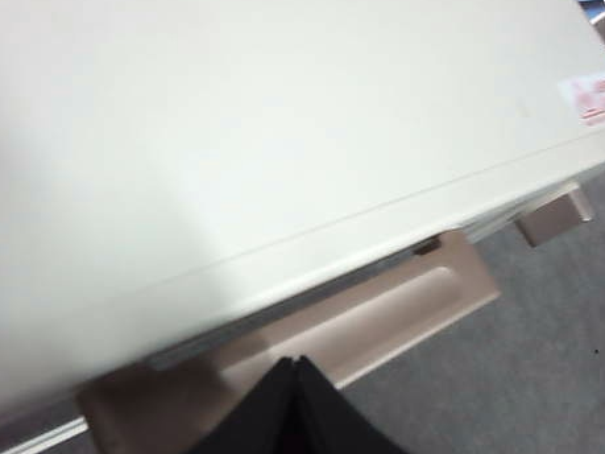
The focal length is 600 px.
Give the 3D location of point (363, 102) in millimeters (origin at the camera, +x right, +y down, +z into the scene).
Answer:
(19, -39, 190)

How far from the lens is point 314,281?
0.159 m

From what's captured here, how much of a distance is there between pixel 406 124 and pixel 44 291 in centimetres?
12.2

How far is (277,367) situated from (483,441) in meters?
0.349

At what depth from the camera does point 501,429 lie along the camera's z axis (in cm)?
43.5

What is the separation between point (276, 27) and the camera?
0.185 m

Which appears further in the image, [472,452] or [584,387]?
[584,387]

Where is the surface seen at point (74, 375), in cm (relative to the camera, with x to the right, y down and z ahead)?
(-4.7, 3.1, 12.1)

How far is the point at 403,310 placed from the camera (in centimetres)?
18.4

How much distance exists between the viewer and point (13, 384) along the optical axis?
0.376 feet

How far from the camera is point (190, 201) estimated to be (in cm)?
14.8

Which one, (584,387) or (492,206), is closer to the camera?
(492,206)

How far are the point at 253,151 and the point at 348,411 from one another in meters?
0.083

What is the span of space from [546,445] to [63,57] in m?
0.438

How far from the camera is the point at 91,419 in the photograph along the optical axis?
0.429 ft

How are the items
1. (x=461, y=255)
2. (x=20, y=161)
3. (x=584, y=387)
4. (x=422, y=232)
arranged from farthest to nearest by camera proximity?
(x=584, y=387), (x=461, y=255), (x=422, y=232), (x=20, y=161)

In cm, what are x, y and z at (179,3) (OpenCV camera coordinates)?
(-3.4, -6.3, 17.1)

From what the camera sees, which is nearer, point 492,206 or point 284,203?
point 284,203

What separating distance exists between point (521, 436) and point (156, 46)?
15.73 inches

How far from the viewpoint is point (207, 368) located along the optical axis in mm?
145

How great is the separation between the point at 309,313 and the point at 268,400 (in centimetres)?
6.1

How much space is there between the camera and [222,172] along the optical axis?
0.156 meters

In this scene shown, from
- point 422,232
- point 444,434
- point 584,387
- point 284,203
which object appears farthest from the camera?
point 584,387
